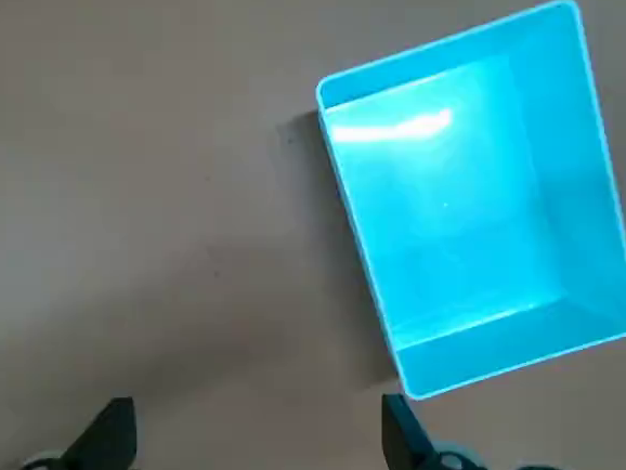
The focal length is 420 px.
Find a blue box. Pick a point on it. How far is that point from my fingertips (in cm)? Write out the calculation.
Where the fingertips would meet: at (262, 398), depth ~ 15.6 cm
Blue box: at (473, 196), depth ~ 48.2 cm
Ahead = object depth - fingertip depth = 48.2 - 15.6 = 32.6 cm
Right of the fingertips ~ 22.6 cm
Down from the fingertips ~ -11.9 cm
Total distance = sqrt(ahead**2 + right**2 + down**2) = sqrt(32.6**2 + 22.6**2 + (-11.9)**2) = 41.4 cm
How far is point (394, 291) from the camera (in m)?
0.49
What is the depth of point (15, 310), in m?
0.50
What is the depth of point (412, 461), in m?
0.10
